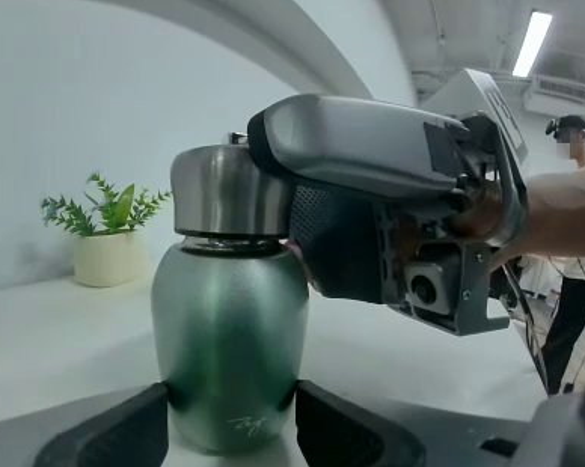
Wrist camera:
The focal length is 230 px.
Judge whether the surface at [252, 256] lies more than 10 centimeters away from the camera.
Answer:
No.
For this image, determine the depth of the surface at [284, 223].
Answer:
Around 8.5 centimeters.
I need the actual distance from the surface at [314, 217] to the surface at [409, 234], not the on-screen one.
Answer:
Around 6.3 centimeters.
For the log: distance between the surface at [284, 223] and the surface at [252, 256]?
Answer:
Around 1.9 centimeters.
